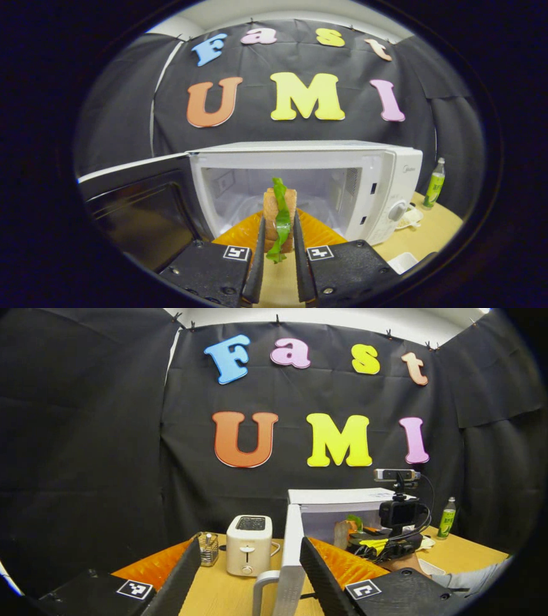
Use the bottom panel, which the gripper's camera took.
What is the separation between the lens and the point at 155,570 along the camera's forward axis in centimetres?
8.4

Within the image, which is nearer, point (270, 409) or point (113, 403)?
point (113, 403)

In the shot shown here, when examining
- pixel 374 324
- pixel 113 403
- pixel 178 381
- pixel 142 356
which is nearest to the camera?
pixel 113 403

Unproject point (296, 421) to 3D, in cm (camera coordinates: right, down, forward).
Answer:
(11.0, -21.9, 93.5)

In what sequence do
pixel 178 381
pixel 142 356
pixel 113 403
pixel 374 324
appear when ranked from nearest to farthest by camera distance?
1. pixel 113 403
2. pixel 142 356
3. pixel 178 381
4. pixel 374 324

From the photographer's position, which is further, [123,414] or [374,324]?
[374,324]

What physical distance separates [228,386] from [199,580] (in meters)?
0.946

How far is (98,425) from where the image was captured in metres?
0.518

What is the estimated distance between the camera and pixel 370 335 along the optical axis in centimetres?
95.6

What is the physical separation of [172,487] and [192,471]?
144mm

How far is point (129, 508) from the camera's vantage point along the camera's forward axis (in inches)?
25.50

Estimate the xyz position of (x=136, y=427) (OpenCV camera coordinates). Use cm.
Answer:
(-57.7, -16.2, 68.7)

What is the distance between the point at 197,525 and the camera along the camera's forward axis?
2.885ft

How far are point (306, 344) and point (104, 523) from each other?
1402 mm

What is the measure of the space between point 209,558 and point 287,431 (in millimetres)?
687

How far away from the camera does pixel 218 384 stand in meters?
0.929

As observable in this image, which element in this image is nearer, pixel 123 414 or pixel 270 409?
pixel 123 414

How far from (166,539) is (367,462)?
3.523ft

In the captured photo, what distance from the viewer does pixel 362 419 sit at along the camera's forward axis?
36.74 inches

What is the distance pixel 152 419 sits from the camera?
0.768 meters

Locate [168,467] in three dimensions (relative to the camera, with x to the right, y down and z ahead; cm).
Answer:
(-50.0, 3.4, 85.6)

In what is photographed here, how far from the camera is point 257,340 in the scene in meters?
0.954

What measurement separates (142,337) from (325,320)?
3.637ft
